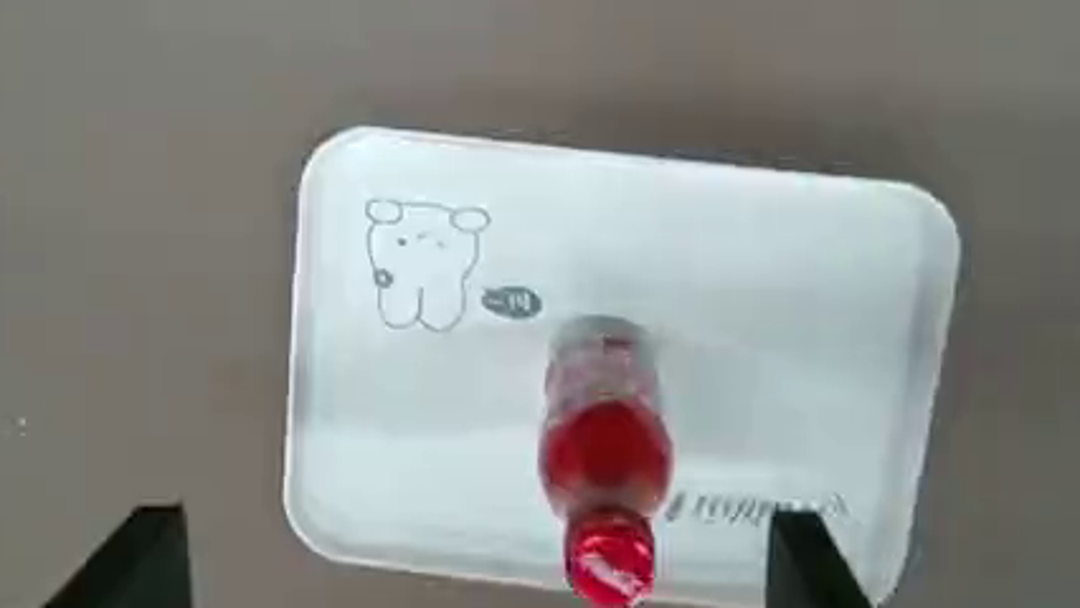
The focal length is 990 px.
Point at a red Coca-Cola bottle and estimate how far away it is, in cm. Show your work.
Pixel: (602, 452)
Endpoints: (541, 463), (670, 463)
Span in the image = 670 - 541 = 129 px
Actual span ≈ 4.7 cm
Depth = focal length × actual span / span in the image = 990 × 4.7 / 129 = 36.1 cm
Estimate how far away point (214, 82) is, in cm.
46.6
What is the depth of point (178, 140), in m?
0.471
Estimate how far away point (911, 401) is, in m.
0.472
